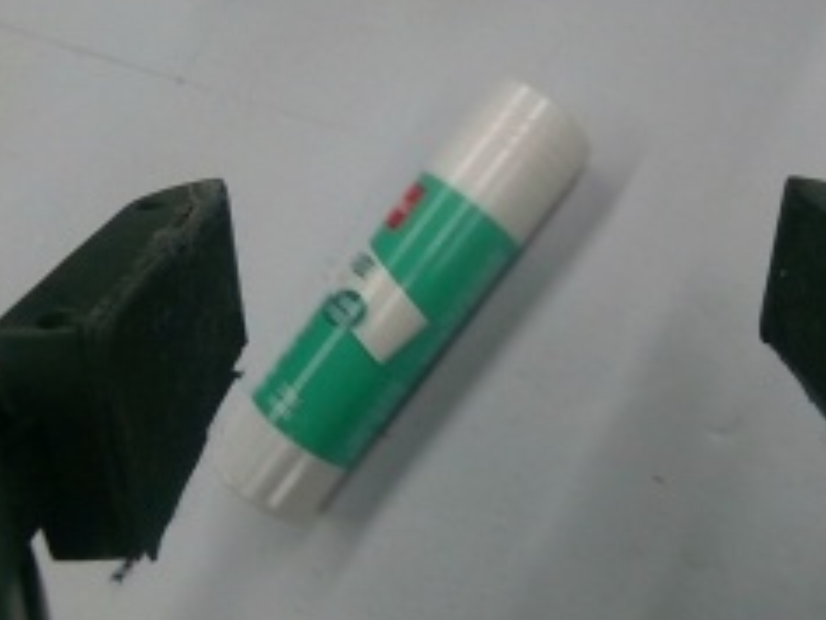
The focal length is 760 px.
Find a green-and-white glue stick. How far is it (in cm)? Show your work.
Pixel: (299, 432)
Edge pixels: (249, 495), (553, 107)
Apparent size = √((553 − 249)² + (495 − 107)²) = 493 px
Actual size ≈ 9.4 cm
Depth = focal length × actual size / apparent size = 760 × 9.4 / 493 = 14.5 cm
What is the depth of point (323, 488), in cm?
14.9
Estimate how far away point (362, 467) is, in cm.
16.0
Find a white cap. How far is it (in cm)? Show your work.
Pixel: (271, 471)
Edge pixels: (247, 495), (288, 443)
Apparent size = √((288 − 247)² + (495 − 443)²) = 66 px
Actual size ≈ 1.3 cm
Depth = focal length × actual size / apparent size = 760 × 1.3 / 66 = 15.0 cm
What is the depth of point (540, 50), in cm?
18.0
